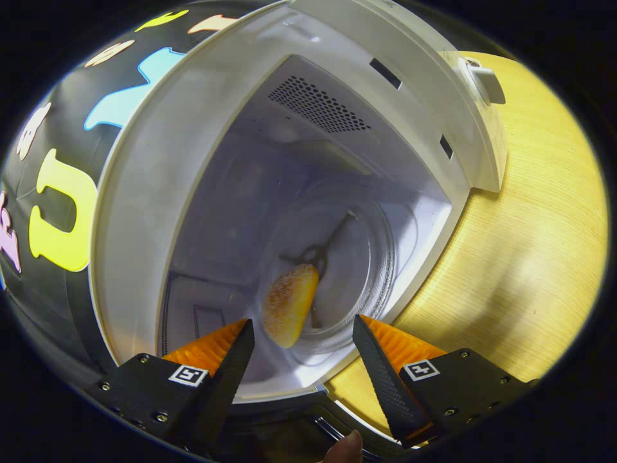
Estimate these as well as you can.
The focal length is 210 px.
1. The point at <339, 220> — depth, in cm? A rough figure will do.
~30cm.
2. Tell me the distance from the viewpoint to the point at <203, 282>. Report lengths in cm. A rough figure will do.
~41cm.
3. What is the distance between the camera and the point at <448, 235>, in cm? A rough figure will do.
~18cm.
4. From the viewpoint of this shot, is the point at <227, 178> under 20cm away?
No.
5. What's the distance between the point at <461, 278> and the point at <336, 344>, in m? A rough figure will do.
~0.16m.
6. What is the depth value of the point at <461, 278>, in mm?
~169mm.
